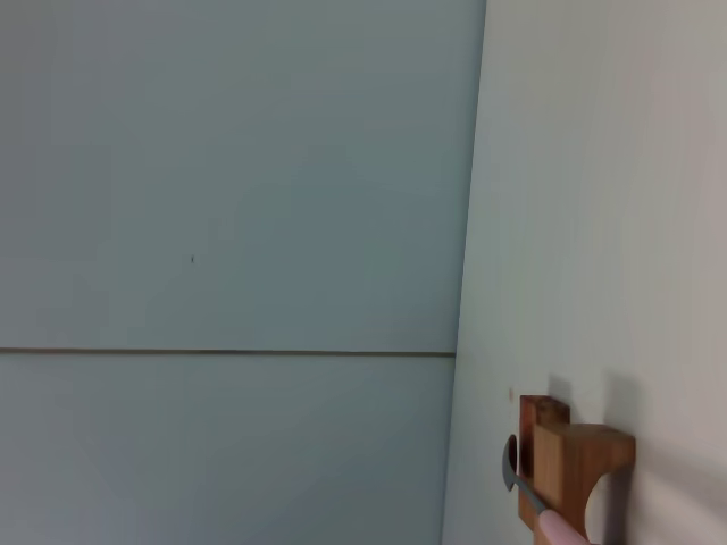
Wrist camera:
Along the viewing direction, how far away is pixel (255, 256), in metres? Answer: Measured from the camera, pixel (255, 256) is 0.557 metres away.
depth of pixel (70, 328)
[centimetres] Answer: The camera sees pixel (70, 328) at a depth of 55.1 centimetres.
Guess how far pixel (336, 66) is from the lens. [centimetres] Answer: Along the camera's viewing axis, pixel (336, 66) is 53.9 centimetres out.
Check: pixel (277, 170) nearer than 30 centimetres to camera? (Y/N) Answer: N
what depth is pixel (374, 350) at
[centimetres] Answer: The depth of pixel (374, 350) is 57.9 centimetres.
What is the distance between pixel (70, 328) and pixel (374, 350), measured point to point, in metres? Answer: A straight line from pixel (70, 328) to pixel (374, 350) would be 0.243 metres long.
